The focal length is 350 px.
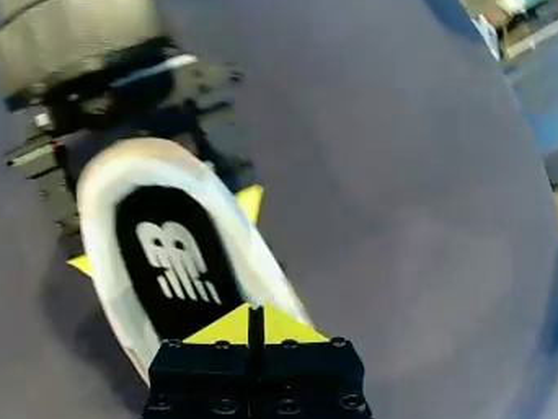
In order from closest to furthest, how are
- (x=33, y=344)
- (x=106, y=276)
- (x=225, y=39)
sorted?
(x=106, y=276) < (x=33, y=344) < (x=225, y=39)

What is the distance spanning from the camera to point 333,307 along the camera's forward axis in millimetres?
254

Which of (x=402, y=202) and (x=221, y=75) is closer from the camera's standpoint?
(x=221, y=75)

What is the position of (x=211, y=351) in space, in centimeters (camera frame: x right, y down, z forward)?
(-1.8, 3.9, 8.7)

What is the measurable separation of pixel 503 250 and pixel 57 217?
38.3 cm

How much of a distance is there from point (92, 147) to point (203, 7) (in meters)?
0.15

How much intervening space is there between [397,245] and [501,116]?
0.21 metres

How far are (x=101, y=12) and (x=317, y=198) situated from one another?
20.2cm

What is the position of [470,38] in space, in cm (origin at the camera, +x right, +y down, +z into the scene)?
(23.1, -19.4, 32.5)

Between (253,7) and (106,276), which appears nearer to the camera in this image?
(106,276)

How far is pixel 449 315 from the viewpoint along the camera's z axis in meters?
0.28

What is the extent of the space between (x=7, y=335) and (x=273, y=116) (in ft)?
0.90

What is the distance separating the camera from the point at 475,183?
0.30m

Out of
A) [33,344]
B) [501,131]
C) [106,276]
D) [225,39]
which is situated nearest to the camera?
[106,276]

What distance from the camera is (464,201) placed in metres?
0.29

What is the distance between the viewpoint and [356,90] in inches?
10.92

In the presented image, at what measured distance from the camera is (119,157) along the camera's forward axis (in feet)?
0.38

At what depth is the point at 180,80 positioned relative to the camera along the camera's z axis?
0.15 meters

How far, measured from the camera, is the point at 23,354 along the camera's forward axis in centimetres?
19.3

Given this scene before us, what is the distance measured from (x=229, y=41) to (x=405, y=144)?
0.17 meters

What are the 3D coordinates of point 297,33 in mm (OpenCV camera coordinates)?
(18, -151, 270)

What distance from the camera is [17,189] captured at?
20.4cm

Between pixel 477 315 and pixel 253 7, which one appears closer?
pixel 253 7
